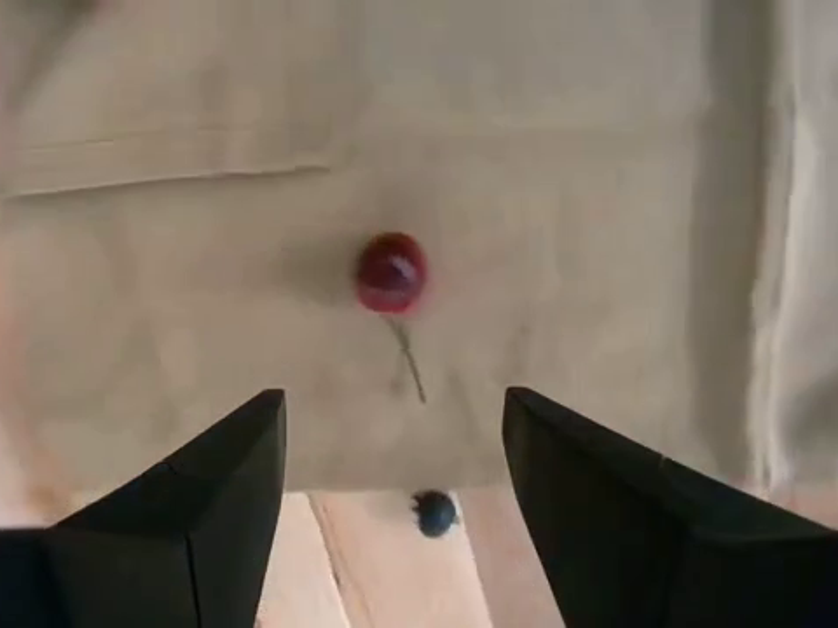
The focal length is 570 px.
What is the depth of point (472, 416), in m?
0.188
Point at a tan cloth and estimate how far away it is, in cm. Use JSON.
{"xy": [536, 124], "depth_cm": 15.6}
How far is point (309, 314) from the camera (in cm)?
17.9
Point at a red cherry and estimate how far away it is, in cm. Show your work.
Pixel: (393, 259)
Edges: (391, 232), (391, 313)
Size in pixels = 313 - 232 = 81 px
Physical size ≈ 2.4 cm
Depth = focal length × physical size / size in pixels = 570 × 2.4 / 81 = 16.9 cm
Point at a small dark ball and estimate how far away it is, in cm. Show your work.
Pixel: (435, 508)
Edges: (435, 491), (435, 536)
Size in pixels = 536 - 491 = 45 px
Physical size ≈ 1.5 cm
Depth = focal length × physical size / size in pixels = 570 × 1.5 / 45 = 19.0 cm
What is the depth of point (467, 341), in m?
0.179
